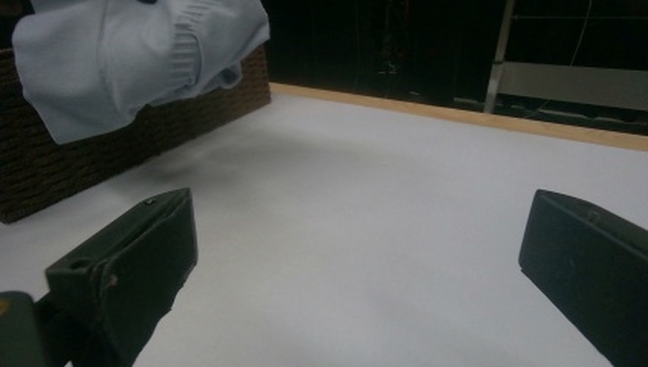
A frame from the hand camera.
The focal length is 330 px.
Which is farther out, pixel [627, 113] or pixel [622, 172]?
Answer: Pixel [627, 113].
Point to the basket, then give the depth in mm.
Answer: [48, 175], 329 millimetres
